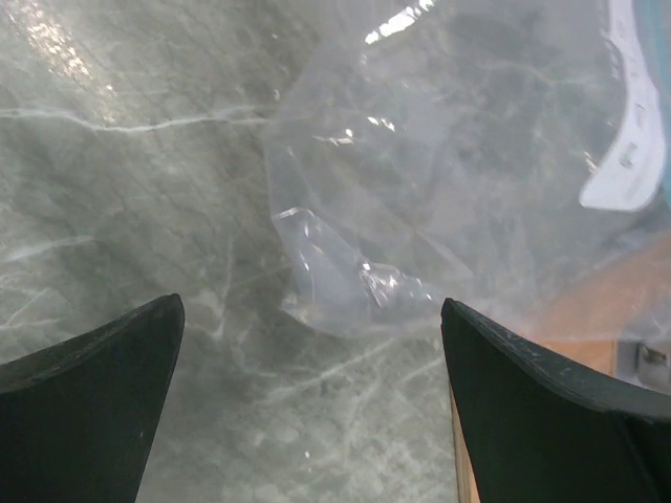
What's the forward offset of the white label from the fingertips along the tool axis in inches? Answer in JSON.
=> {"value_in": 7.0}
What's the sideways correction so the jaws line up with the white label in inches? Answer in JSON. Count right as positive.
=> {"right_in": 9.0}
